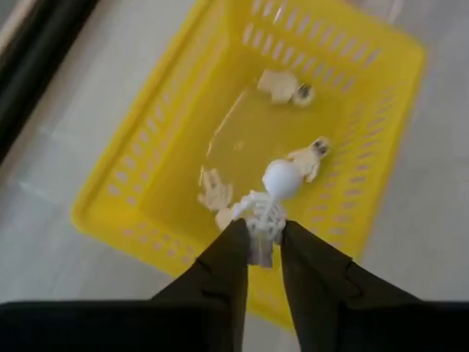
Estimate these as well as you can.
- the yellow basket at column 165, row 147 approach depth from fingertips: 7 centimetres
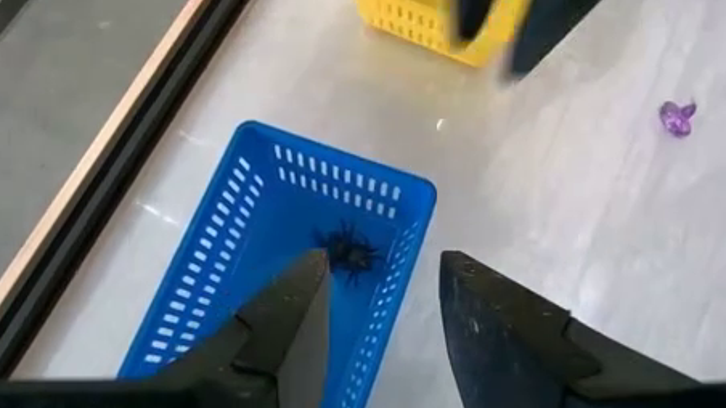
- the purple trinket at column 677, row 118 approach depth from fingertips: 23 centimetres
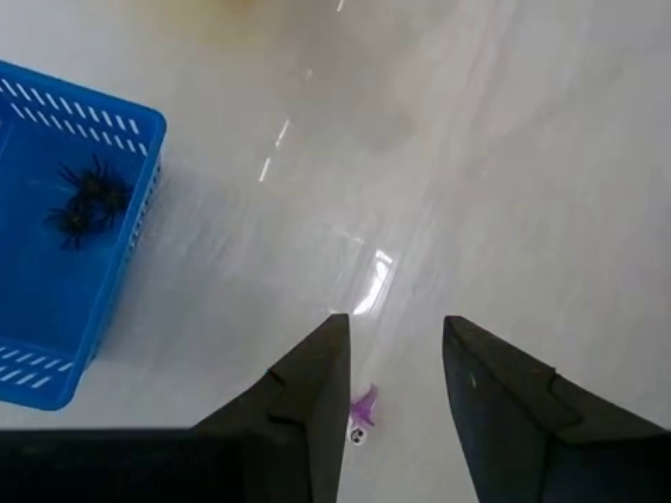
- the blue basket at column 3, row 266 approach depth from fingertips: 14 centimetres
